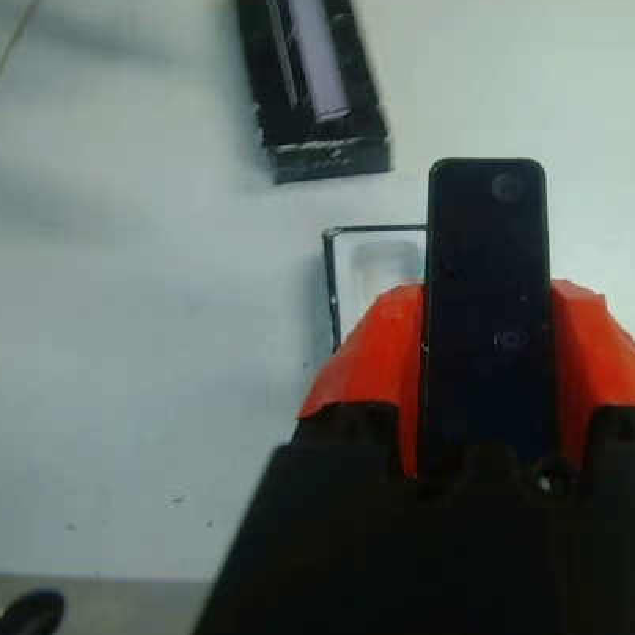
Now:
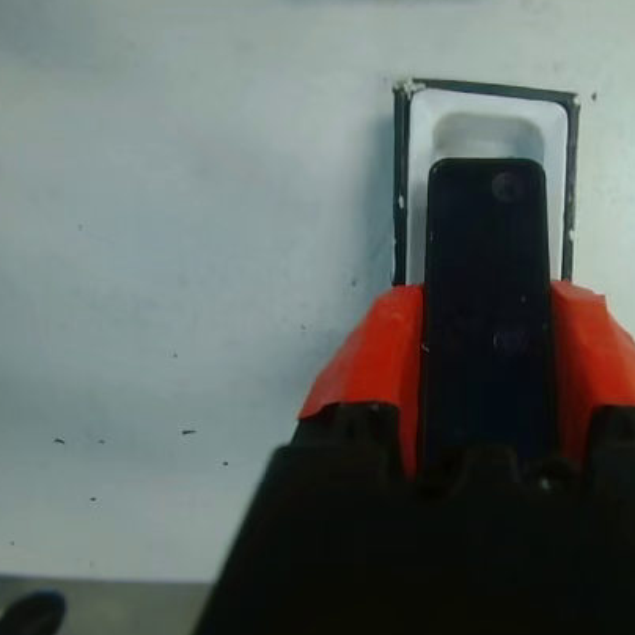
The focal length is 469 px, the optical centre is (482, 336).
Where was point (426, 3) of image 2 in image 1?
[337, 186]
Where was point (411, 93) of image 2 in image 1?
[332, 236]
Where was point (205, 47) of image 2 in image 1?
[188, 226]
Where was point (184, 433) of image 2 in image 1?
[172, 502]
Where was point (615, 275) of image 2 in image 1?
hidden
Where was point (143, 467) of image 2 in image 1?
[138, 539]
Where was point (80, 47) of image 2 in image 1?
[96, 234]
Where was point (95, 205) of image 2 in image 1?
[104, 337]
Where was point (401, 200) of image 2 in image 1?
[333, 299]
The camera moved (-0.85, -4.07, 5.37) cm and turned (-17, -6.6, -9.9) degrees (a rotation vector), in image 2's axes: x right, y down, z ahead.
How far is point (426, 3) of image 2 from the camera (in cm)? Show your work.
Match in image 1: (337, 186)
Lens distortion: small
Corrected for the turn = (337, 186) rotated by (17, 6.6, 9.9) degrees = (420, -4)
Disparity in y = -4 − 3 = -7 px, too small to triangulate
Depth by eye ≈ 14.0 cm
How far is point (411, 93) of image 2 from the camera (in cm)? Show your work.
Match in image 1: (332, 236)
Lens distortion: small
Corrected for the turn = (332, 236) rotated by (17, 6.6, 9.9) degrees = (409, 59)
Disparity in y = 59 − 93 = -34 px
Pixels from centre = 59 − 336 = -277 px
Depth = (focal length × move down − pixels from centre × move ahead) / disparity = (469 × (-4.07) − (-277) × 5.37) / (-34) = (-1908.83 − (-1487.49)) / (-34) = -421.34 / (-34) = 12.4 cm
